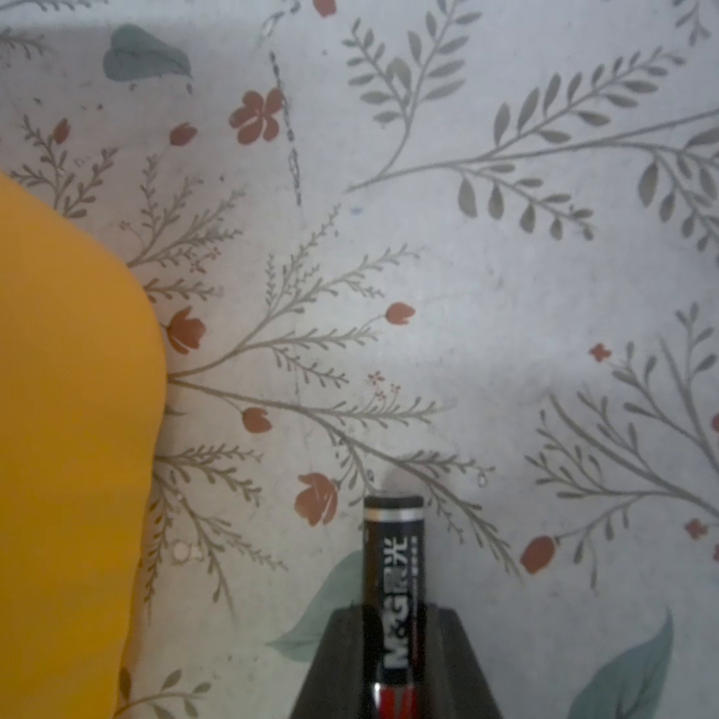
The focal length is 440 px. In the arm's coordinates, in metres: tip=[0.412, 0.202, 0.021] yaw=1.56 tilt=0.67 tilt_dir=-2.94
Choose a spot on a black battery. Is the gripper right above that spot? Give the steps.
Black battery: pixel (392, 513)
Where the gripper would land: (395, 637)
Offset right in the image ~ 0.001 m
Offset up in the image ~ 0.025 m
Image right, in the arm's axes = (cos(yaw), sin(yaw)) = (cos(1.56), sin(1.56)) = (0.011, 1.000)
Image up, in the arm's axes = (-sin(yaw), cos(yaw)) = (-1.000, 0.011)
Move = offset right * image right + offset up * image up = 0.001 * (0.011, 1.000) + 0.025 * (-1.000, 0.011) = (-0.025, 0.001) m
Target = tip + move = (0.412, 0.202) + (-0.025, 0.001) = (0.387, 0.203) m
Distance to move = sqrt((-0.025)**2 + 0.001**2) = 0.025 m
Lined up (within 0.02 m)? 0.025 >= 0.02, so no
